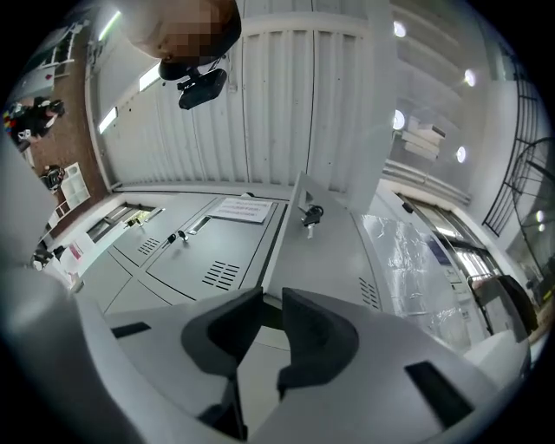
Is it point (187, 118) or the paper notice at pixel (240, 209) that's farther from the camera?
point (187, 118)

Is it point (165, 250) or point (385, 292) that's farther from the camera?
point (165, 250)

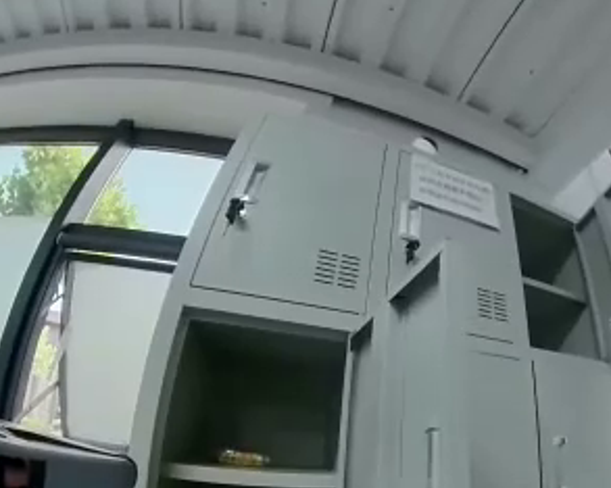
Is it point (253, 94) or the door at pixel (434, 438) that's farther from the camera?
point (253, 94)

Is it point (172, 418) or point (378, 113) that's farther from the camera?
point (378, 113)

